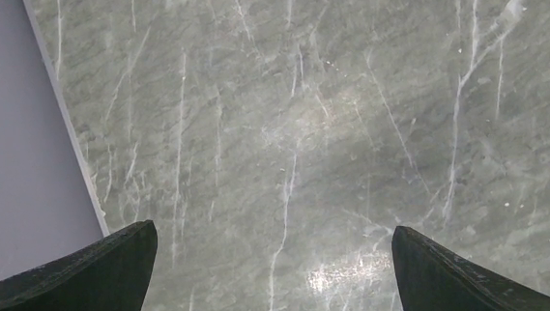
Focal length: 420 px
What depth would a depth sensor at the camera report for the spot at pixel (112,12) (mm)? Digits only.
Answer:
386
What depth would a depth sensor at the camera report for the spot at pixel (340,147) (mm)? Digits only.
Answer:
348
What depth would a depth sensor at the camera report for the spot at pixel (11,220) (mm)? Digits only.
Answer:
357
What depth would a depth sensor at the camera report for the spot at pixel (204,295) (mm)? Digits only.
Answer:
391
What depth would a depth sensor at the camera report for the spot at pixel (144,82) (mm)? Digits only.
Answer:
385
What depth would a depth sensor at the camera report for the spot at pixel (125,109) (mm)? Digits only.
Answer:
392
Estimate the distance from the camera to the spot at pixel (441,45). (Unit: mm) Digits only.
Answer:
323
